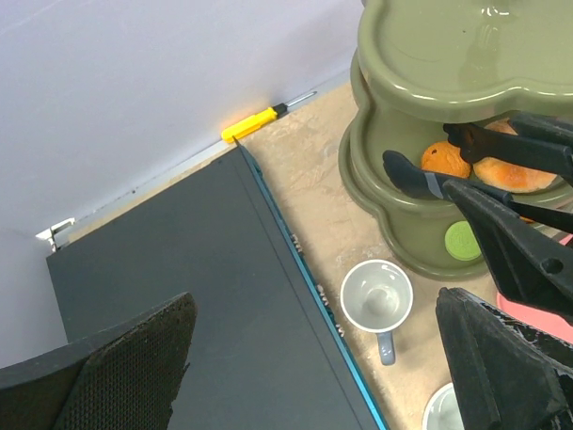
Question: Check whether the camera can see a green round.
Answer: Yes.

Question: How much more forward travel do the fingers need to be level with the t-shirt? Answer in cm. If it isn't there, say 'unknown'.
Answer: unknown

